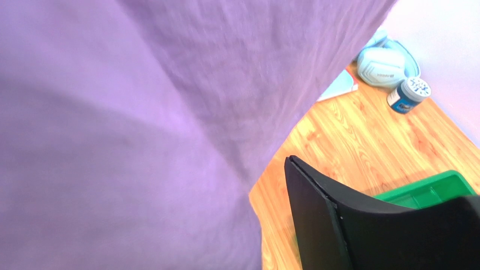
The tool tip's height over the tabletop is 28.2 centimeters.
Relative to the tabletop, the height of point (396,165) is 0.0 centimeters.
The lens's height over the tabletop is 41.7 centimeters.
